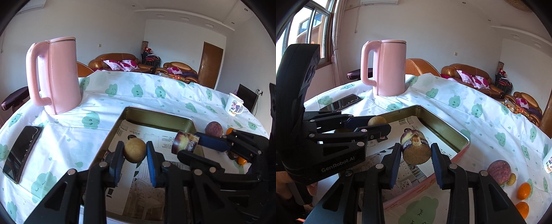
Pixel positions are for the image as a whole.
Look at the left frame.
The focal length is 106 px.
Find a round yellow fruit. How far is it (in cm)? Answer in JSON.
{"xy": [135, 150], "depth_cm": 10.2}
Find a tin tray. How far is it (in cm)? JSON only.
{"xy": [172, 119], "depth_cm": 21.3}
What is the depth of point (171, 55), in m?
3.59
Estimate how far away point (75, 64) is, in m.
0.24
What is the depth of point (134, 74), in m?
0.41
